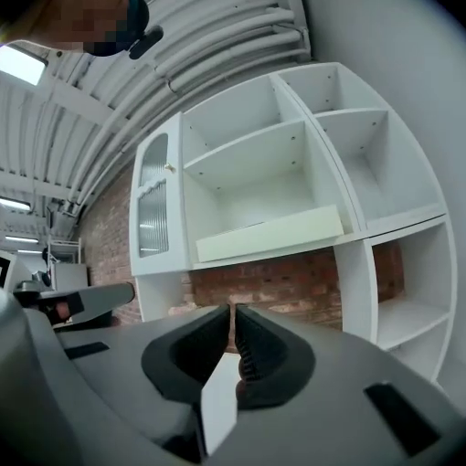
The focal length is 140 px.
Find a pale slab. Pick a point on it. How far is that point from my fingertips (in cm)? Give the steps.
Where the fingertips would meet: at (226, 296), depth ≈ 10.7 cm
Pale slab: at (270, 235), depth ≈ 27.2 cm
Forward = object depth − fingertip depth = 27.2 − 10.7 = 16.5 cm
Right of the fingertips ≈ 7.8 cm
Down from the fingertips ≈ -4.5 cm
Distance = √(forward² + right² + down²) = √(16.5² + 7.8² + (-4.5)²) = 18.8 cm
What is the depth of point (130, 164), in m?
1.290
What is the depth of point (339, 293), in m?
0.435
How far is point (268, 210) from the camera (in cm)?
53.4
